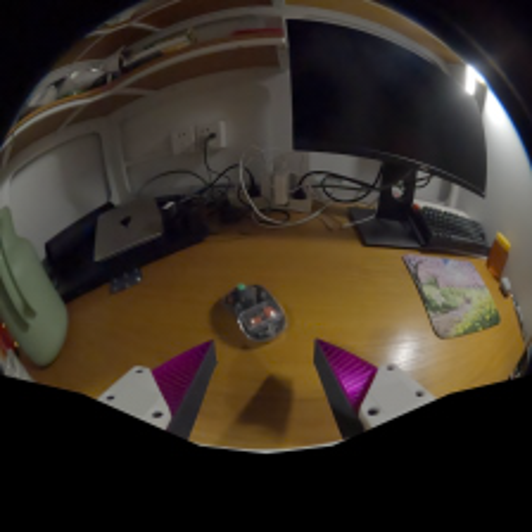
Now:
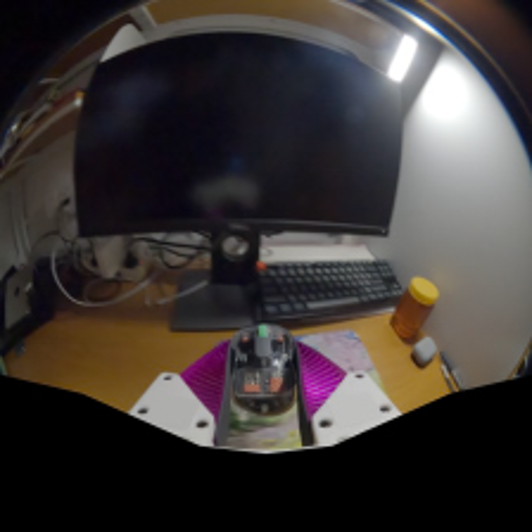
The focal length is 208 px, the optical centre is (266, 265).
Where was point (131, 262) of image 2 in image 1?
[301, 195]
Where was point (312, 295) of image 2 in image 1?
[450, 231]
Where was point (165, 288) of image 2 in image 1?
[337, 218]
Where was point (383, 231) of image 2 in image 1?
[482, 193]
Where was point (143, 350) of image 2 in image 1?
[347, 258]
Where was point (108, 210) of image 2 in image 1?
[336, 133]
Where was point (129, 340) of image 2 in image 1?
[329, 252]
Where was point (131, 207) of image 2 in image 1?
[360, 137]
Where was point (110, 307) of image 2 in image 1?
[289, 229]
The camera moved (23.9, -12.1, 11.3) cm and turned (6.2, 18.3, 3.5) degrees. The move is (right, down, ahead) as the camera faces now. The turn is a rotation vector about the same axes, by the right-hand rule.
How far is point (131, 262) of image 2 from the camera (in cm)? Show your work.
In image 1: (301, 195)
Lens distortion: too large to triangulate
Depth by eye ≈ 43.6 cm
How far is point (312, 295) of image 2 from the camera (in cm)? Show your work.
In image 1: (450, 231)
Lens distortion: too large to triangulate
Depth by eye ≈ 38.0 cm
